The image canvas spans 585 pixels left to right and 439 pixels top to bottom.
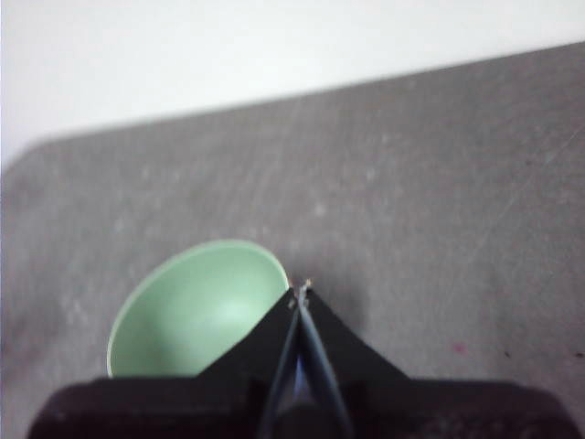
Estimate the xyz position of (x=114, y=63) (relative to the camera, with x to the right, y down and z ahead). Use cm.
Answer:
(-36.2, -30.3, 81.1)

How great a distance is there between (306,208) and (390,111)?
0.23m

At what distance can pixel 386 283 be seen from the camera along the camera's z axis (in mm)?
421

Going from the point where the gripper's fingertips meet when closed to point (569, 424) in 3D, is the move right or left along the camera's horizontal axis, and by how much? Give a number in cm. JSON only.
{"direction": "right", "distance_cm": 3.6}

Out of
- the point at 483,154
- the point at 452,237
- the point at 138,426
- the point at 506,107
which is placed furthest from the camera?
the point at 506,107

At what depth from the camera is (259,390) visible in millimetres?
68

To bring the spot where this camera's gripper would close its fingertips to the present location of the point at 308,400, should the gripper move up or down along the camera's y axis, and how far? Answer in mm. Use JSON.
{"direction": "down", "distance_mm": 23}

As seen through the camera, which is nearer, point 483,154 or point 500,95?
point 483,154

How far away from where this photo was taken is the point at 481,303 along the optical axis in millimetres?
376

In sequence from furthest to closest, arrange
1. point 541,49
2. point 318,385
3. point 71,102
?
1. point 71,102
2. point 541,49
3. point 318,385

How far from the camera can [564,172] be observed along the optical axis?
45.9 cm

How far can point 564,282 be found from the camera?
1.210 ft

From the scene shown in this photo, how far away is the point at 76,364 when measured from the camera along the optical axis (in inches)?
17.78

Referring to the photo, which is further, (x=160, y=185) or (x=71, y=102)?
(x=71, y=102)

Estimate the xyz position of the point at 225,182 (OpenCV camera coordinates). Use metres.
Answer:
(-0.114, -0.055, 0.630)

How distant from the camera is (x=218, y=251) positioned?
36.9 centimetres

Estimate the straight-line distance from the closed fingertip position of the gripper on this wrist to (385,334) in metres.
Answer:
0.27

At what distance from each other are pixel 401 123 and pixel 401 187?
146mm

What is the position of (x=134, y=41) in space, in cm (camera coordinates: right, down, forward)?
(-30.8, -33.0, 77.4)

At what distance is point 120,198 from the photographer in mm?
678

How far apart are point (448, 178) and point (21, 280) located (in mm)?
599

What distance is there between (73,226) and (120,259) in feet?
0.50

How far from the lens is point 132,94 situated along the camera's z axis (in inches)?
33.59

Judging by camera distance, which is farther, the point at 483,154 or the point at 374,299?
the point at 483,154

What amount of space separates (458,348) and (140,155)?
648mm

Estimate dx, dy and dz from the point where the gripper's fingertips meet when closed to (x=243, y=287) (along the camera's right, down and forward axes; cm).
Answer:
(-5.3, 3.9, 25.2)
